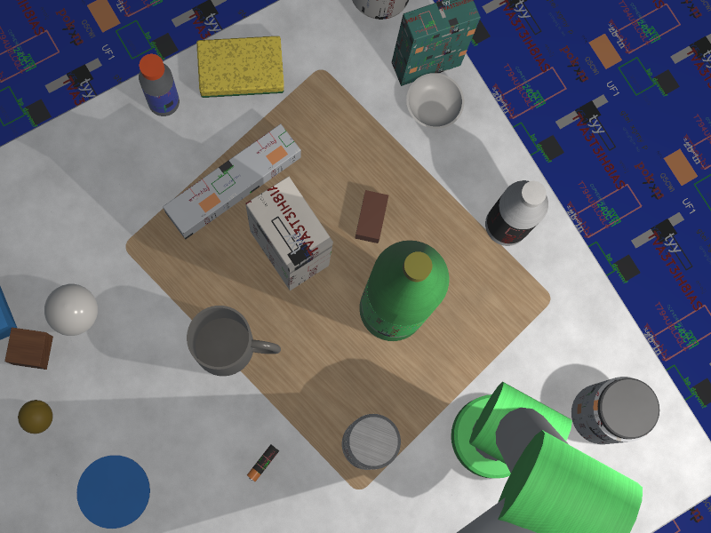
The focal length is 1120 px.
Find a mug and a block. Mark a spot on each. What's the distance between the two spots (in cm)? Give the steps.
Mug: pixel (224, 341), depth ~ 146.4 cm
Block: pixel (28, 348), depth ~ 140.9 cm
Offset in the image plane ~ 24.0 cm
Depth offset = 146.4 - 140.9 = 5.5 cm
Total distance = sqrt(offset in the image plane**2 + depth offset**2) = sqrt(24.0**2 + 5.5**2) = 24.6 cm
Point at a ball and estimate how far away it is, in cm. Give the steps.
Position in the image: (35, 417)
Opposite edges: (18, 416), (51, 416)
Span in pixels = 51 - 18 = 33 px
Actual span ~ 4.1 cm
Distance from the camera = focal length * actual span / span in pixels = 1120 * 4.1 / 33 = 139.2 cm
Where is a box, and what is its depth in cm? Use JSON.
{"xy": [434, 38], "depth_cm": 140.5}
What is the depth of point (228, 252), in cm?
149.0
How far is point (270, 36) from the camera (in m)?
1.52
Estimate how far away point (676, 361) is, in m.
2.41
